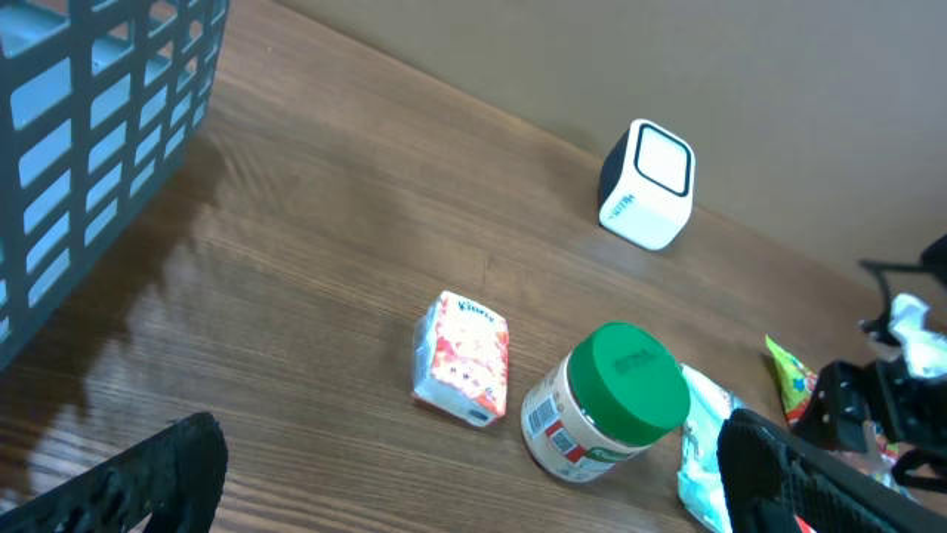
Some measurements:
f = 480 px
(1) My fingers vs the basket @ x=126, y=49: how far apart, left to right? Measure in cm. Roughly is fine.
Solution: For the basket @ x=126, y=49: 13 cm to the left.
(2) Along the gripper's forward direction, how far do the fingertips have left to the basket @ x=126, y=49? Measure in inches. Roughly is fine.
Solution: The basket @ x=126, y=49 is 5 in ahead.
